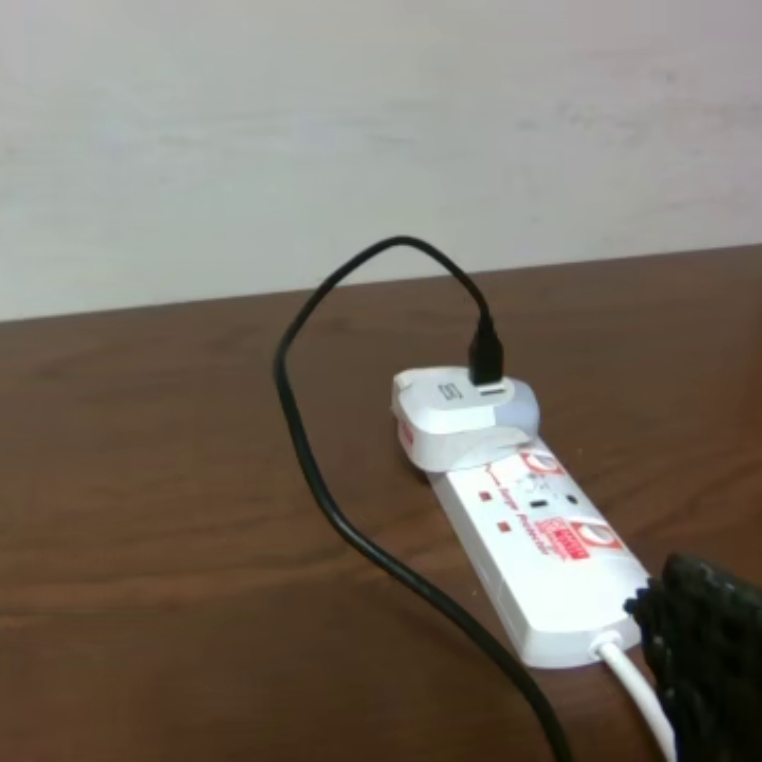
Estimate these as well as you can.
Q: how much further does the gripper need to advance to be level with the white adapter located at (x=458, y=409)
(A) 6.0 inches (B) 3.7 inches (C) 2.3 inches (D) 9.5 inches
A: D
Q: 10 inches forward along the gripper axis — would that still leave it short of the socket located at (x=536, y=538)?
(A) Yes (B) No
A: B
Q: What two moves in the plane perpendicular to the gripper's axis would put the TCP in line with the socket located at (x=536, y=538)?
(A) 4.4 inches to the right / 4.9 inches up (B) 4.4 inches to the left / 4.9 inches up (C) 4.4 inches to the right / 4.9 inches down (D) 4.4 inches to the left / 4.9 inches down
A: C
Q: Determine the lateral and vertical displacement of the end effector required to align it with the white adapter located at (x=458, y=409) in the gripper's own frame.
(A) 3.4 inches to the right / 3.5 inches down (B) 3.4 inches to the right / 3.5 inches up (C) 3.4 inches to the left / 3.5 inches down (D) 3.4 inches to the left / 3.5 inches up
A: A
